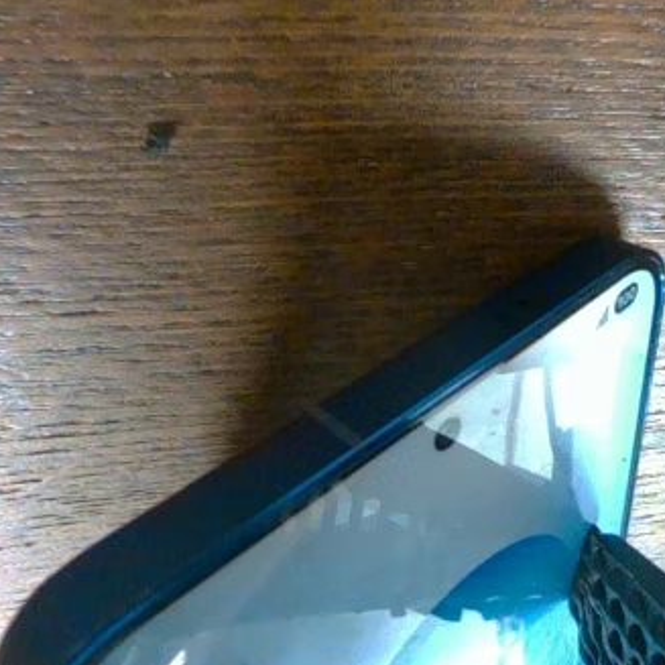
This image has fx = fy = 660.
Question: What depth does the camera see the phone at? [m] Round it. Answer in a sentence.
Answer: The camera is 0.07 metres from the phone.

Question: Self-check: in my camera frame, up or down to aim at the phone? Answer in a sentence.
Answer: Nudge it up.

